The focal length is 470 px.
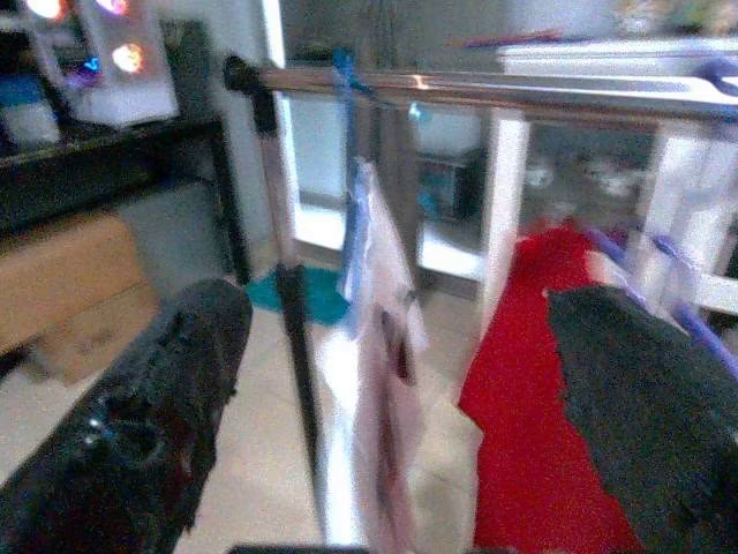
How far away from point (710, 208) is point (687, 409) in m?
0.926

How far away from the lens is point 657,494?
0.226 ft

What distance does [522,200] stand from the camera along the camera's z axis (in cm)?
105.2

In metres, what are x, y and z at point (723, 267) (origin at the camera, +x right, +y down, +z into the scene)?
(0.669, -0.005, 0.875)

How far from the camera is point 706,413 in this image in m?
0.061

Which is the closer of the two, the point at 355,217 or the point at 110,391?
the point at 110,391

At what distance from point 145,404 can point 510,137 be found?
0.967 metres

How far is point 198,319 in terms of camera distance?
7.9 centimetres

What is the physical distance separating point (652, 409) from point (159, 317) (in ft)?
0.261

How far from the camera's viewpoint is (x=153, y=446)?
64 mm

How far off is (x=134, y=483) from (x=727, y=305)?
3.509ft

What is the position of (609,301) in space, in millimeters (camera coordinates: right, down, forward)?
(45, 6, 87)

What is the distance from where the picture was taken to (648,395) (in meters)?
0.070

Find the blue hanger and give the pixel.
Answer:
(347,87)

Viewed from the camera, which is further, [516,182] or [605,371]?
[516,182]

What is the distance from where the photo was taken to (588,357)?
0.287ft

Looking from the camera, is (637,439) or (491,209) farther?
(491,209)

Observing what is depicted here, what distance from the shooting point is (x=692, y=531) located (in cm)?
6.5

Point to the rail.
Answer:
[484, 91]
